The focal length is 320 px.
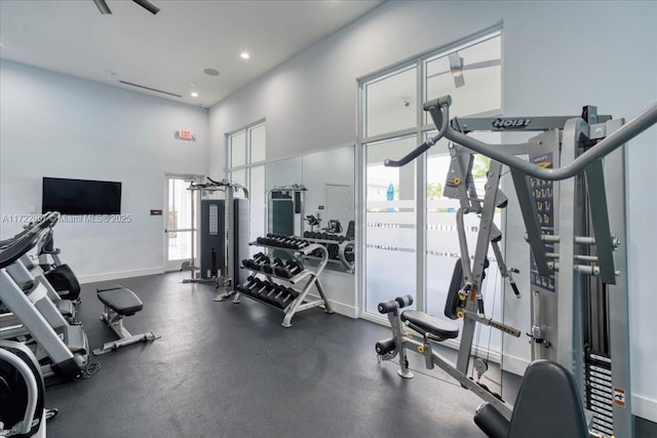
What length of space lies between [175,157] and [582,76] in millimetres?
7280

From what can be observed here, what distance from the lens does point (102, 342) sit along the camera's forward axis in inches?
132

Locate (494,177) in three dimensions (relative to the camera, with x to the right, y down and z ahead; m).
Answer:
(1.06, -0.26, 2.01)

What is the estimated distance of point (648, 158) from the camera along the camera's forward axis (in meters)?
2.13

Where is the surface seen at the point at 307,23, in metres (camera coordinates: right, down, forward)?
(-0.28, -2.61, 4.19)

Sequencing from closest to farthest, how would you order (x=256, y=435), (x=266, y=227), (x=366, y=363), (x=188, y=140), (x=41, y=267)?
(x=256, y=435) < (x=366, y=363) < (x=41, y=267) < (x=266, y=227) < (x=188, y=140)

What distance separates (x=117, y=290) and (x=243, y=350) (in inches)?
67.7

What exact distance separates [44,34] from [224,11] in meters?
2.77

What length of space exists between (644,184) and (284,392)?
295 centimetres

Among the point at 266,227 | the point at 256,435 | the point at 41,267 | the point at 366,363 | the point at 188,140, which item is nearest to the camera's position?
the point at 256,435

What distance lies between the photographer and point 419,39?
344 centimetres

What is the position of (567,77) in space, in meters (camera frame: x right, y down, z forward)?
(1.86, -1.11, 2.46)

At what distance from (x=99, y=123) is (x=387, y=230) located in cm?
608

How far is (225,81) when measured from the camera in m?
6.11

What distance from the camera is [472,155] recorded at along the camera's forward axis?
7.13 ft

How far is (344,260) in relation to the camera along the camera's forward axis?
425 cm

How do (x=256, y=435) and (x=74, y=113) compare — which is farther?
(x=74, y=113)

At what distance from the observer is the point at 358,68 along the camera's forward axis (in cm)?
405

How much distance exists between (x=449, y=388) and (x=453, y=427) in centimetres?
48

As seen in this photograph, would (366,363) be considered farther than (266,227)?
No

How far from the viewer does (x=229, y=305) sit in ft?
15.4

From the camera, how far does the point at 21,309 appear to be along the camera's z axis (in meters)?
2.07

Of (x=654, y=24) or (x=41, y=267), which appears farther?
(x=41, y=267)
